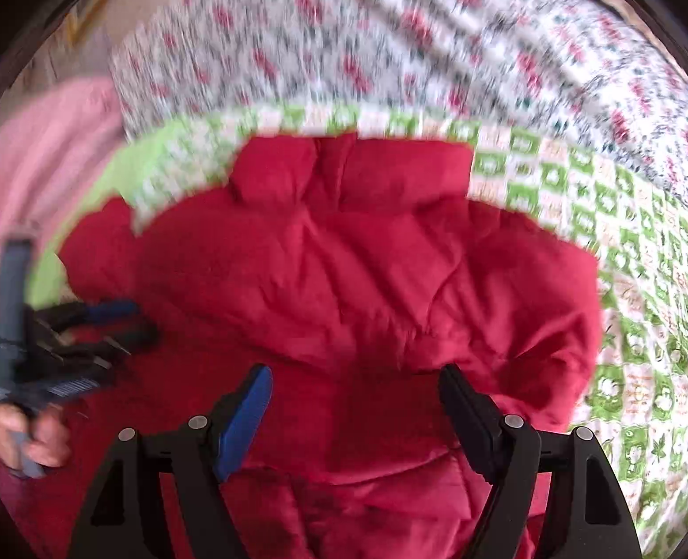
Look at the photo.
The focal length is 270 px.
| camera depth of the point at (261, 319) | 5.8 inches |
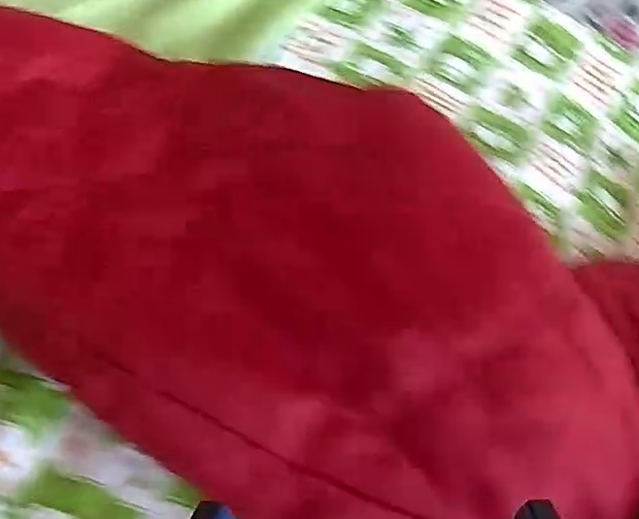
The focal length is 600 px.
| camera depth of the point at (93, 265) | 6.6 inches |
